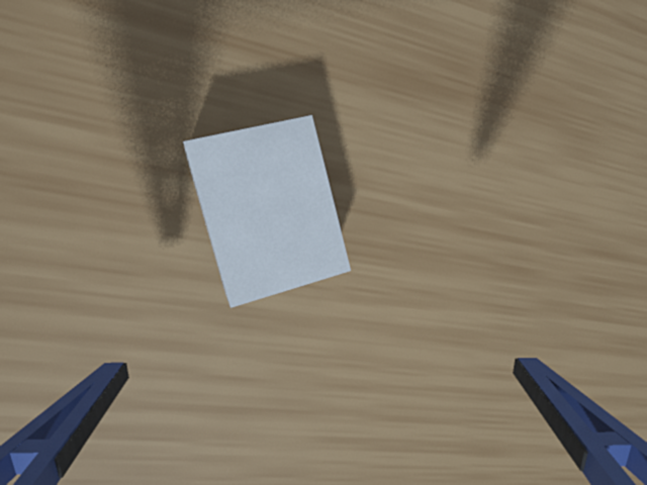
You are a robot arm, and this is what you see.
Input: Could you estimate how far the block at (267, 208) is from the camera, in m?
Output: 0.118 m
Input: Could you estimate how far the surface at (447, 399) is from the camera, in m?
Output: 0.160 m
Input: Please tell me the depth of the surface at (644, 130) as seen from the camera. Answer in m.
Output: 0.181 m
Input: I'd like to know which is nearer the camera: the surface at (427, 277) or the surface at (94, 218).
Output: the surface at (94, 218)
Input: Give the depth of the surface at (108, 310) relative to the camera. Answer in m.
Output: 0.128 m
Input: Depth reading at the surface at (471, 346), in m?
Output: 0.162 m
